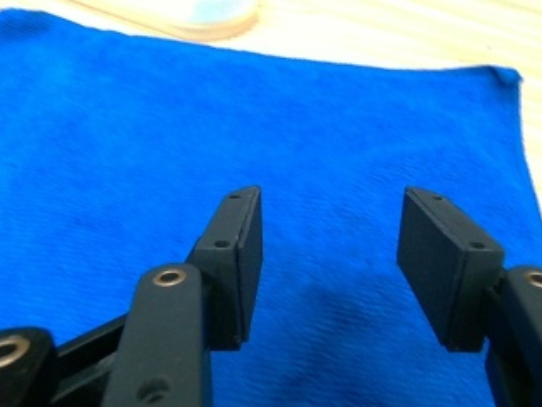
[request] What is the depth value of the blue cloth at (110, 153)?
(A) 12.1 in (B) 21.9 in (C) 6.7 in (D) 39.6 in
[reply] C
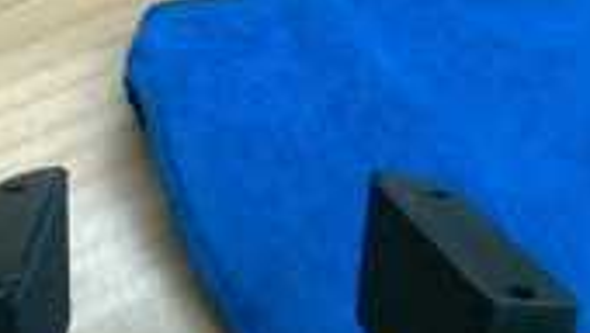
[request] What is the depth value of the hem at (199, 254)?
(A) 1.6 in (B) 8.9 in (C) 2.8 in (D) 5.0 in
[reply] D
